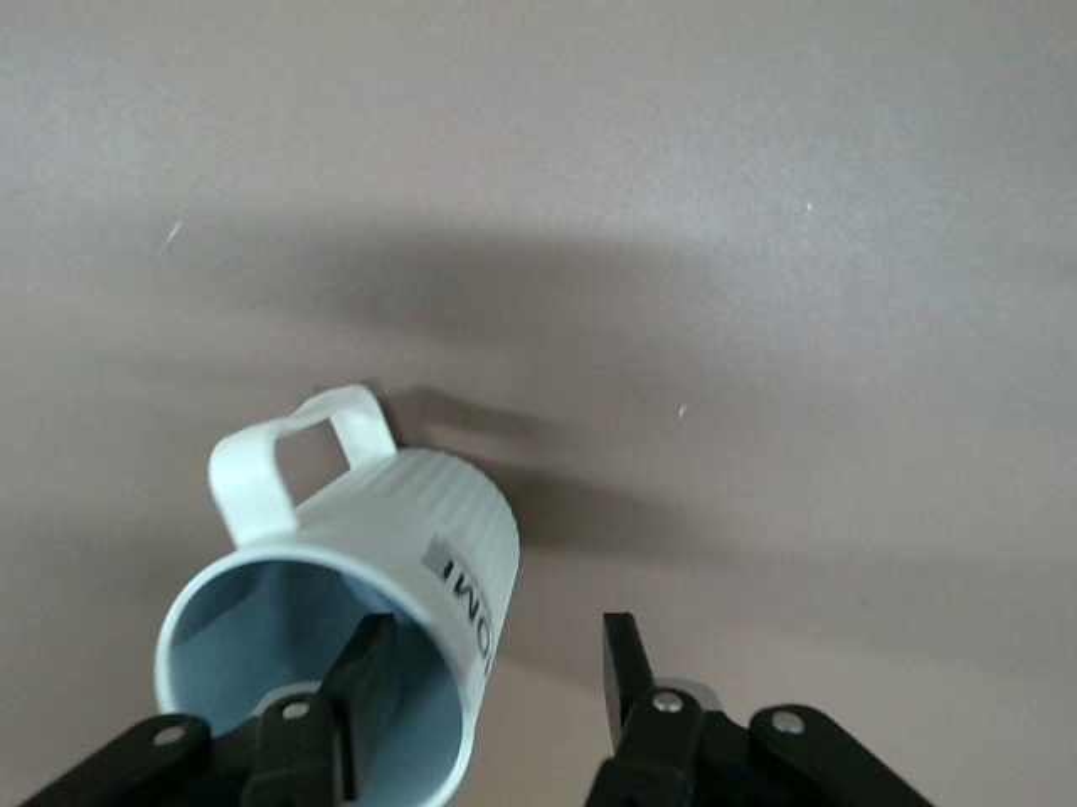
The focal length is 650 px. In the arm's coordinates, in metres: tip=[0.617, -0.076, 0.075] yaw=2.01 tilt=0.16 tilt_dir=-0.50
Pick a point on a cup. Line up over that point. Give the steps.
Cup: pixel (421, 522)
Going straight down, the gripper lands at: (499, 642)
Offset right in the picture ≈ -0.023 m
Offset up in the picture ≈ 0.026 m
Picture right, in the arm's axes = (cos(yaw), sin(yaw)) = (cos(2.01), sin(2.01)) = (-0.425, 0.905)
Picture up, in the arm's axes = (-sin(yaw), cos(yaw)) = (-0.905, -0.425)
Move = offset right × picture right + offset up × picture up = -0.023 × (-0.425, 0.905) + 0.026 × (-0.905, -0.425) = (-0.014, -0.032) m
Goal = tip + move = (0.617, -0.076) + (-0.014, -0.032) = (0.603, -0.108) m
Distance to move = √((-0.014)² + (-0.032)²) = 0.035 m
Lined up before the move (within 0.02 m)? 0.035 ≥ 0.02, so no
